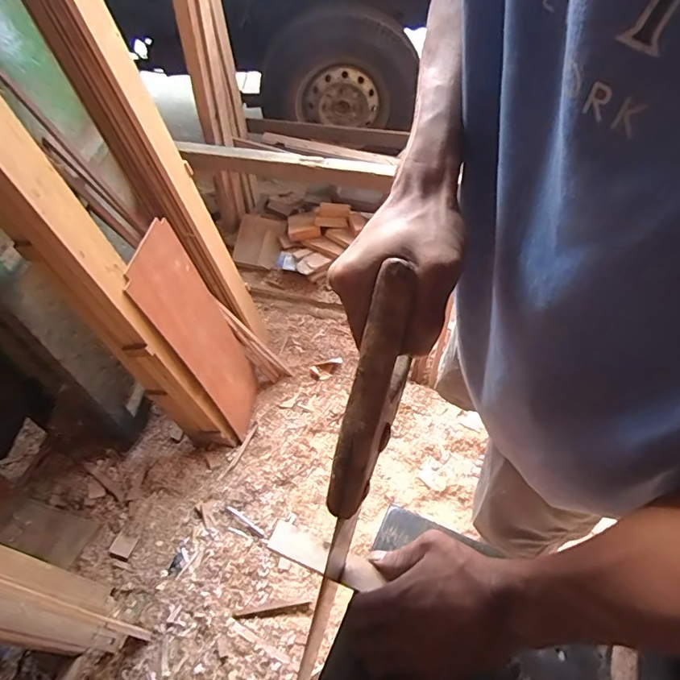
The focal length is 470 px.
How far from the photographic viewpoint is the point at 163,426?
1472mm

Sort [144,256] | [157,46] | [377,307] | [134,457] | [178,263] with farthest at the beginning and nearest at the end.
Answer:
1. [157,46]
2. [134,457]
3. [178,263]
4. [144,256]
5. [377,307]

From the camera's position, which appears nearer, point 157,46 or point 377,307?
point 377,307

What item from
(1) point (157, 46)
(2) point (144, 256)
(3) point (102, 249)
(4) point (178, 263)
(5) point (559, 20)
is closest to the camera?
(5) point (559, 20)

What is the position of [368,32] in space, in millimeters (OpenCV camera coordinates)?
(107, -1145, 1753)

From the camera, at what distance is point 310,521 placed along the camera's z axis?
116.3cm

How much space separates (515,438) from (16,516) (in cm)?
130.4

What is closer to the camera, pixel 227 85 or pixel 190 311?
pixel 190 311

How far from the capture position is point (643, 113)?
6.25 inches

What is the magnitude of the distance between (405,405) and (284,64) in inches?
54.02

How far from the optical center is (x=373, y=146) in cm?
182.5

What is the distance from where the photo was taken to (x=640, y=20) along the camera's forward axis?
144 millimetres

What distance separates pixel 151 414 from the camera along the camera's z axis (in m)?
1.48

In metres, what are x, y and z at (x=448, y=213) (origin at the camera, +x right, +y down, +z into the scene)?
(0.062, -0.072, 0.267)

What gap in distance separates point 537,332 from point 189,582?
3.525ft

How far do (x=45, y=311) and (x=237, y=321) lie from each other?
0.50 meters

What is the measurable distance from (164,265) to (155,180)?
196mm

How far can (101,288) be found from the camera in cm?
83.9

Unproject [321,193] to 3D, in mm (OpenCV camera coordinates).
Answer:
(-66, -509, 1636)

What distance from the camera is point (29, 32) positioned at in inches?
37.53

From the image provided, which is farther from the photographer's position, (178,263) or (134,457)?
(134,457)

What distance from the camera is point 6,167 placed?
2.131 feet

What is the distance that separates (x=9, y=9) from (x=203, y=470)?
109.9 cm
